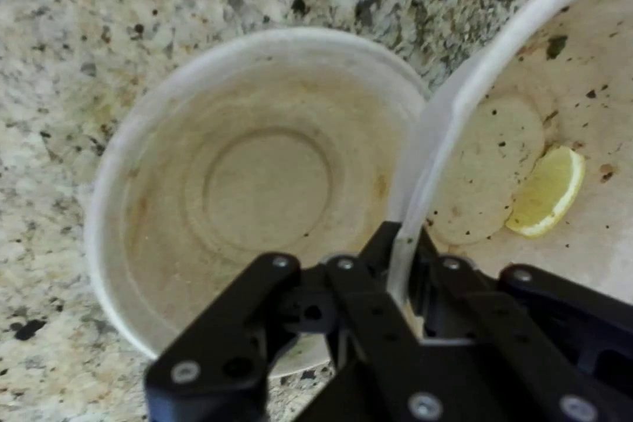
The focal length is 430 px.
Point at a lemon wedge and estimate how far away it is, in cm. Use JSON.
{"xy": [544, 198], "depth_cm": 24.5}
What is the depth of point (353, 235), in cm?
30.9
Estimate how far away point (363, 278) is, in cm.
11.9
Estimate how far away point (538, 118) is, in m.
0.234
